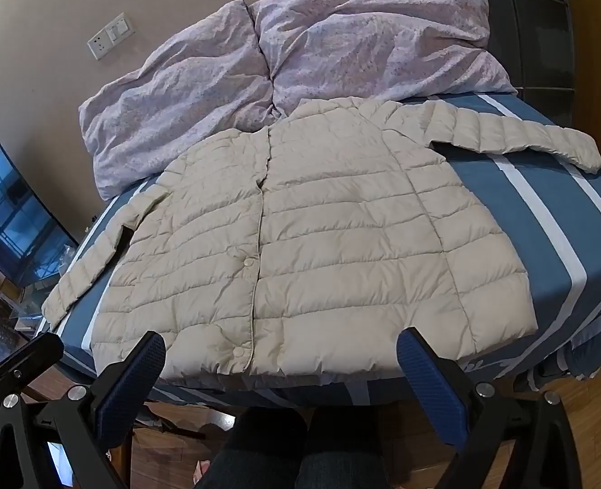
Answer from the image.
depth order the spot at (x=143, y=147) vs the spot at (x=387, y=182) - farther	The spot at (x=143, y=147)
distance the spot at (x=143, y=147) to the spot at (x=387, y=182)	66.8 centimetres
measured depth of the spot at (x=251, y=367)	22.1 centimetres
